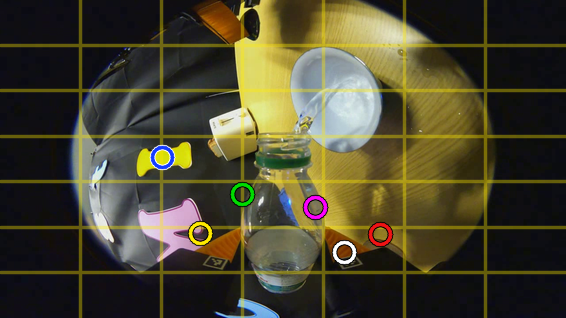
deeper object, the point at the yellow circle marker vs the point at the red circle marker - The point at the yellow circle marker.
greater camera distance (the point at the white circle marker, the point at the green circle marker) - The point at the green circle marker.
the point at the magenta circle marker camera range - 8.8 cm.
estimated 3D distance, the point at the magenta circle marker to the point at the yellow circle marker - 45.0 cm.
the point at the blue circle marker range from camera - 48.2 cm.
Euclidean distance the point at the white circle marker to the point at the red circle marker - 13.8 cm.
